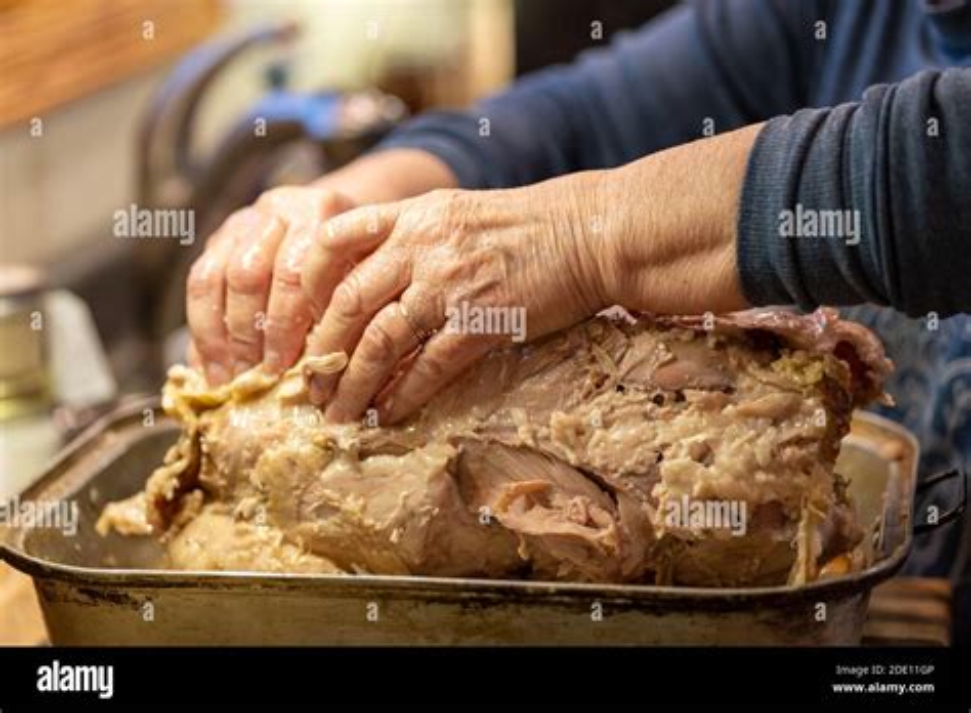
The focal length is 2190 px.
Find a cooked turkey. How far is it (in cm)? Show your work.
Position in the image: (535, 464)
Edges: (105, 513), (879, 390)
Size in the image = √((879 - 105)² + (513 - 390)²) = 784 px
Physical size ≈ 36.0 cm
Distance from the camera = focal length × physical size / size in the image = 2190 × 36.0 / 784 = 100.6 cm
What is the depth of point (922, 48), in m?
1.101
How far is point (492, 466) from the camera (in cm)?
101.4
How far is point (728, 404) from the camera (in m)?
0.986
